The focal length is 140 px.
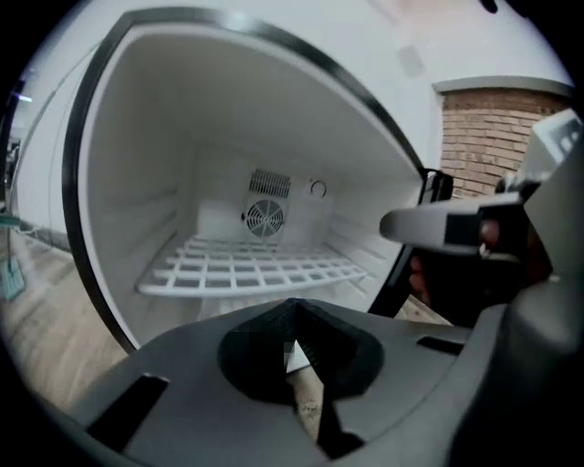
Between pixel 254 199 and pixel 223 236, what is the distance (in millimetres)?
104

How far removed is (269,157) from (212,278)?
0.799ft

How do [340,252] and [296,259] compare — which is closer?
[296,259]

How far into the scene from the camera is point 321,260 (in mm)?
269

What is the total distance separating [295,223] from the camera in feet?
1.105

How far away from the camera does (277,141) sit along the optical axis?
0.664ft

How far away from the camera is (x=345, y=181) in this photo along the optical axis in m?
0.329

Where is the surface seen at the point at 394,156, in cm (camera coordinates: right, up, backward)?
(13.2, 9.9, -14.1)

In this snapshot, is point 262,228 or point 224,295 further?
point 262,228

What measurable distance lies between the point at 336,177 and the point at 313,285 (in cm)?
27.5

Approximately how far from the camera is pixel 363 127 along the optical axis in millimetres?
111

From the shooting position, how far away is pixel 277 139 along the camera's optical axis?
7.55 inches

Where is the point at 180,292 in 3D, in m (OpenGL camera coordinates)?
(-0.116, -0.062, -0.112)

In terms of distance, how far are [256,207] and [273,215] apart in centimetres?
4.1

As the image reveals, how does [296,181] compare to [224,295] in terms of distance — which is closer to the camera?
[224,295]

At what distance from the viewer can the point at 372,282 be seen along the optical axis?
248 mm

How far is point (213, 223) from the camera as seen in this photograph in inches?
10.17

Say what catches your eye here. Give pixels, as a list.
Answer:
- white wire shelf (247,269)
